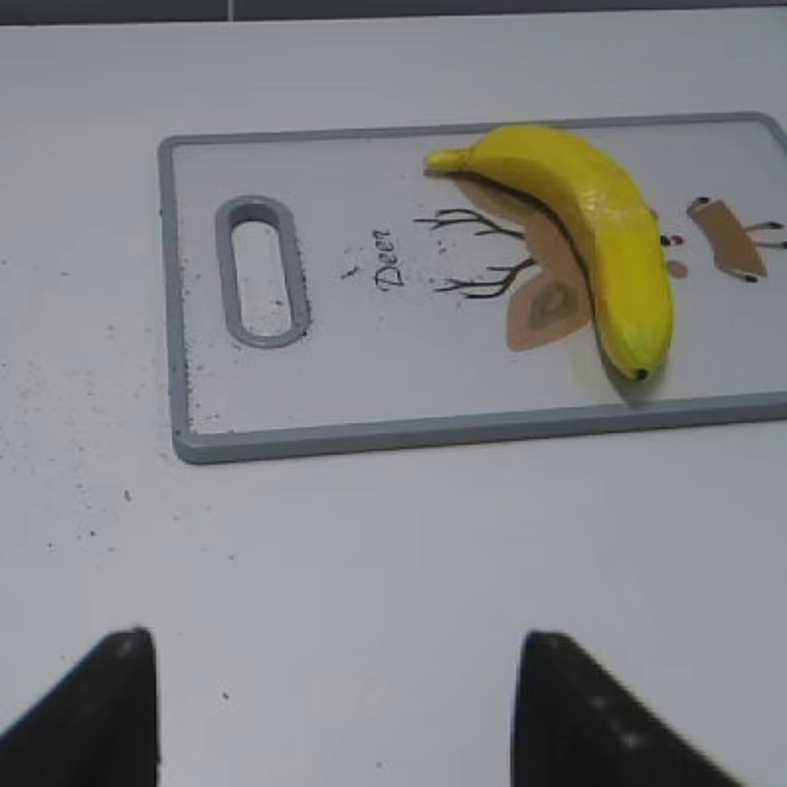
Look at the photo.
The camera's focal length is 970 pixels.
The way the cutting board at (420,317) must go, vertically in the frame, to land at the banana is up.
The correct sideways move for the gripper to line up with the cutting board at (420,317) is to the right.
compared to the cutting board at (420,317), the banana is more to the right in this shot.
